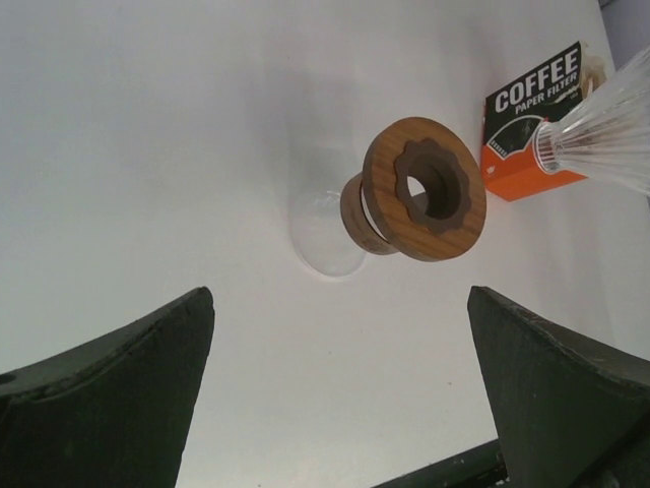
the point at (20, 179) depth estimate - 307 mm
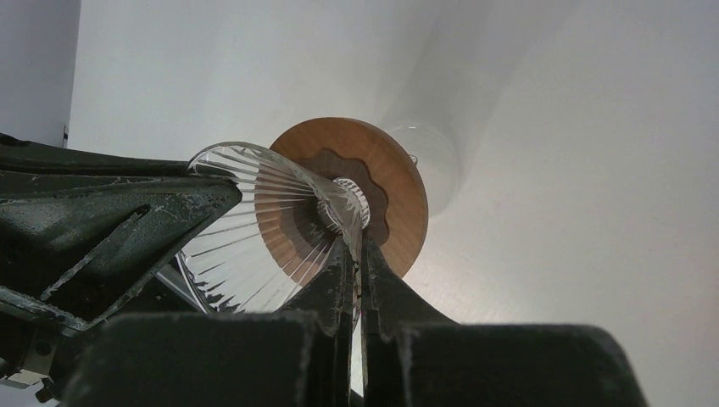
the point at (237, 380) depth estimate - 30 mm
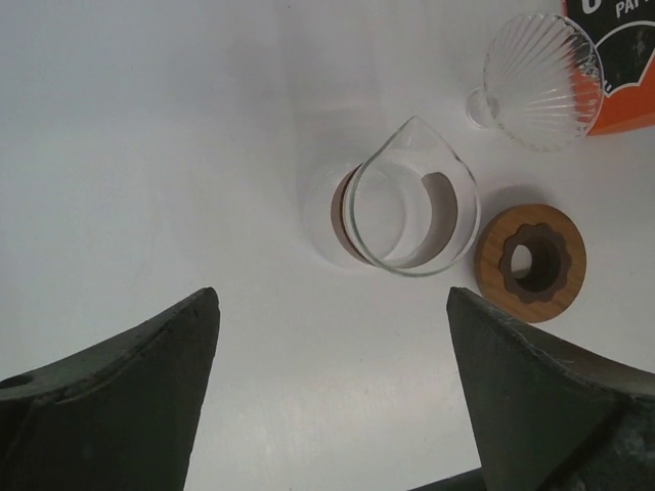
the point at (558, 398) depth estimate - 76 mm
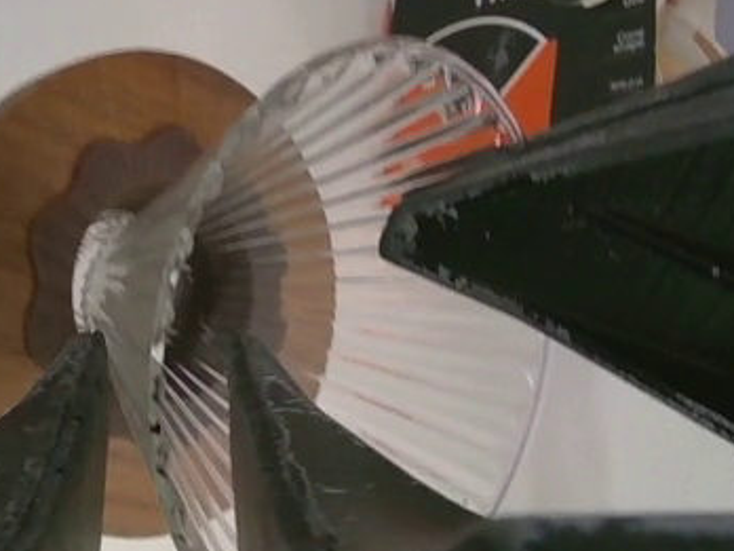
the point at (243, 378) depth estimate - 120 mm
